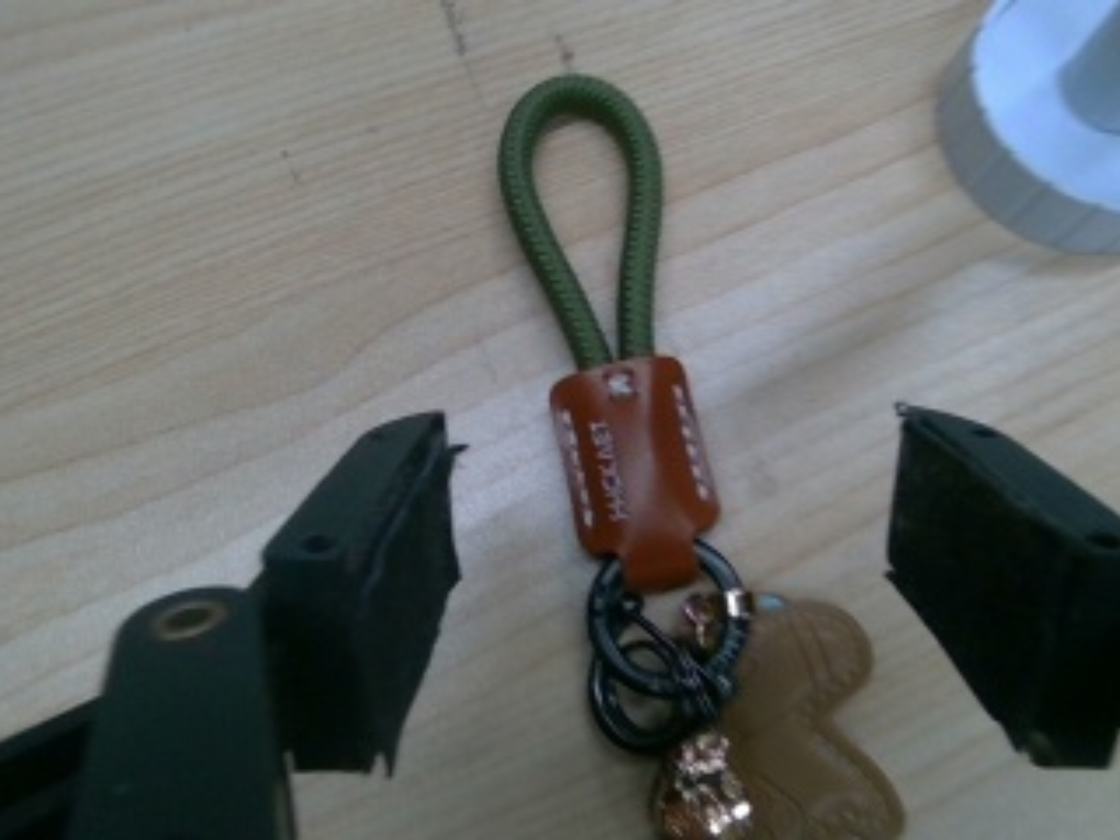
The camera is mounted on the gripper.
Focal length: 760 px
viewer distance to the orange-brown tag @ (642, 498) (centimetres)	13.1
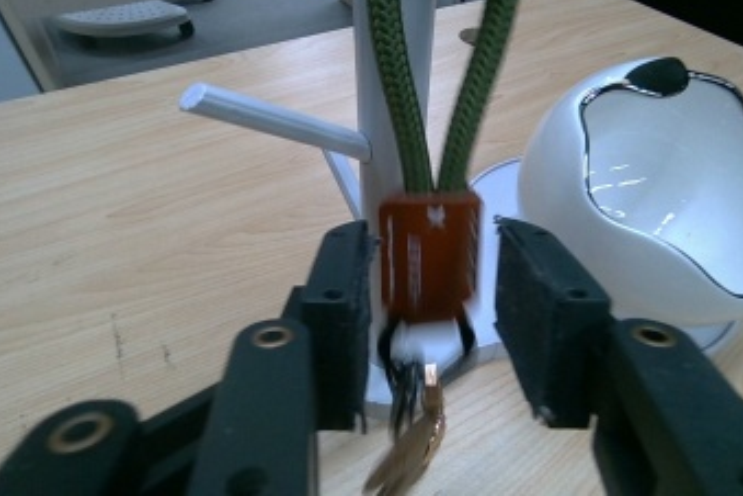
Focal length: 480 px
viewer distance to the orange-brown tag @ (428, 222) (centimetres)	9.9
